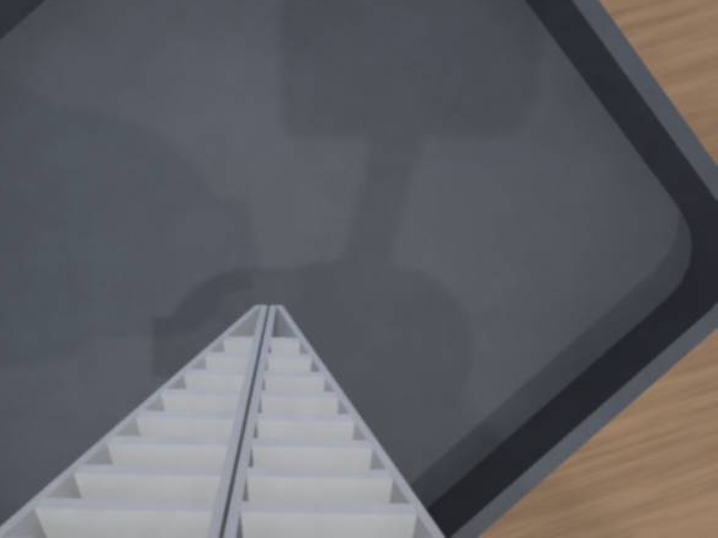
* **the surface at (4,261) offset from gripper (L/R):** Left 8 cm
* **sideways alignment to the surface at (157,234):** Left 4 cm
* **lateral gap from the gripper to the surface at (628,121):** Right 11 cm
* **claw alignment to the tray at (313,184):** Right 1 cm, then up 3 cm
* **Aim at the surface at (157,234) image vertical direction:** Up
